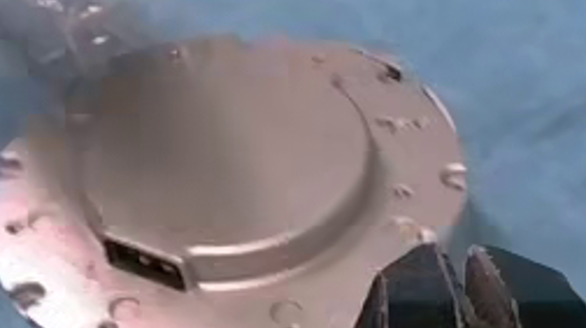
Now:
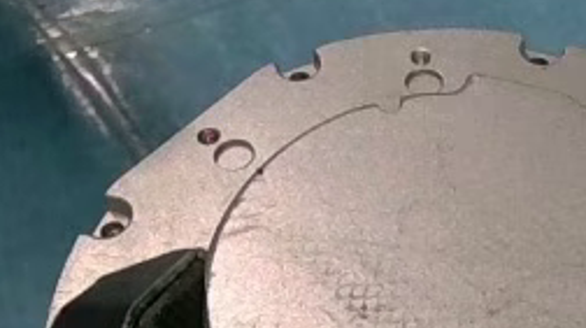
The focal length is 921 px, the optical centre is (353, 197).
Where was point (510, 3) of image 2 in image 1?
out of view
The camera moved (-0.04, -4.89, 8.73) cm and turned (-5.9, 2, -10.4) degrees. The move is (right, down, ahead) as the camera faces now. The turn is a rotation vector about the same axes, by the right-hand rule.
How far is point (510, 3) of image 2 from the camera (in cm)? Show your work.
Same point in image 1: out of view, so can't triangulate
Depth ≈ 18.2 cm
